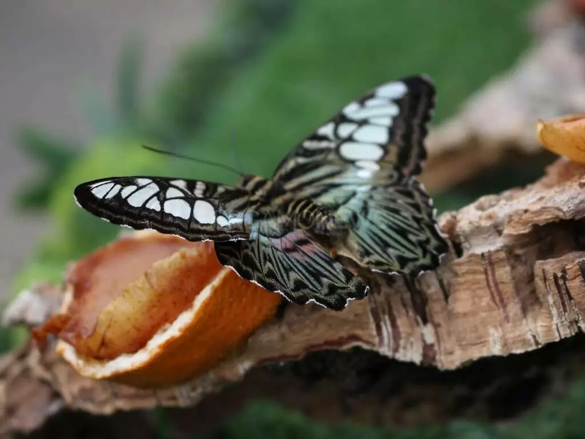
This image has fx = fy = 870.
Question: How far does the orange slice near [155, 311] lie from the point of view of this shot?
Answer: about 0.216 m

